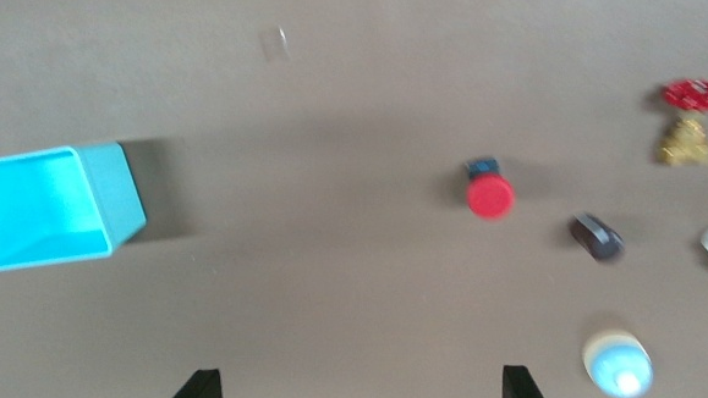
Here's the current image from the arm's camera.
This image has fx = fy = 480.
Input: Would you say the end effector should go up or down, in its camera view, to point directly at the red button? Reply in plain English.
Output: To face the red button head-on, the arm should shift in its camera frame up.
Input: how far left or right do the fingers have to go to be in line with the red button
Round it. Reply in plain English.
Output: The left/right gap between the gripper fingers and the red button measures 0.09 meters right.
Input: What advance is still needed to bring the fingertips level with the red button? Round it. Reply in plain English.
Output: Along where the gripper points, the separation between its tips and the red button is 0.24 meters.
